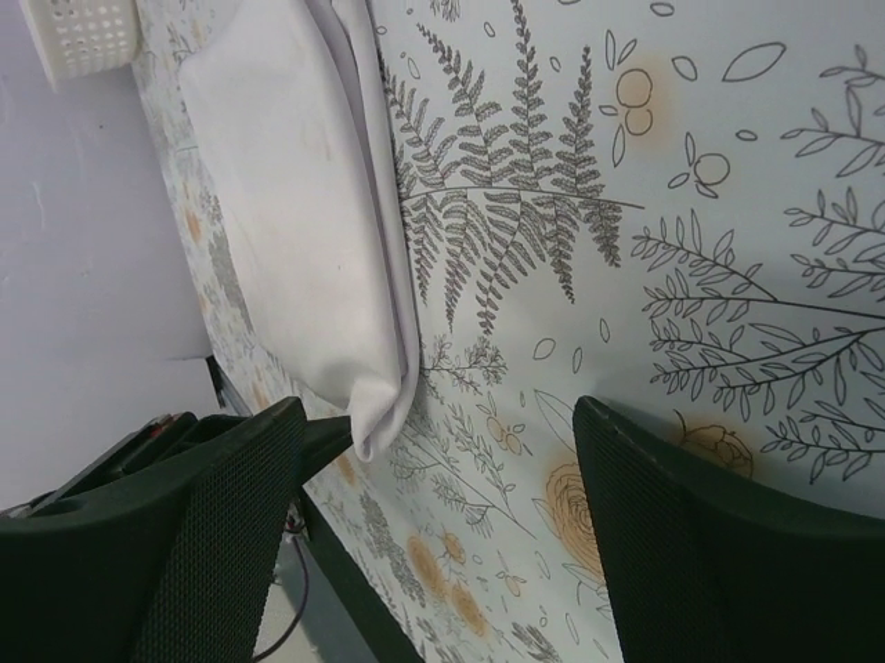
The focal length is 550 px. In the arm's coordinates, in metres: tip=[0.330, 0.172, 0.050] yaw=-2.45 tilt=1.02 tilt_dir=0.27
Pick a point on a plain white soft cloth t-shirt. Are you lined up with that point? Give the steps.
Plain white soft cloth t-shirt: pixel (284, 97)
Spot straight below the gripper: (539, 366)
Gap right in the image ≈ -0.139 m
Gap up in the image ≈ 0.067 m
Image right, in the arm's axes = (cos(yaw), sin(yaw)) = (cos(-2.45), sin(-2.45)) = (-0.770, -0.638)
Image up, in the arm's axes = (-sin(yaw), cos(yaw)) = (0.638, -0.770)
Move = gap right × image right + gap up × image up = -0.139 × (-0.770, -0.638) + 0.067 × (0.638, -0.770) = (0.150, 0.037) m
New position = tip + move = (0.330, 0.172) + (0.150, 0.037) = (0.480, 0.209) m
Length of the move = √(0.150² + 0.037²) = 0.154 m
Lined up (within 0.02 m)? 0.154 ≥ 0.02, so no
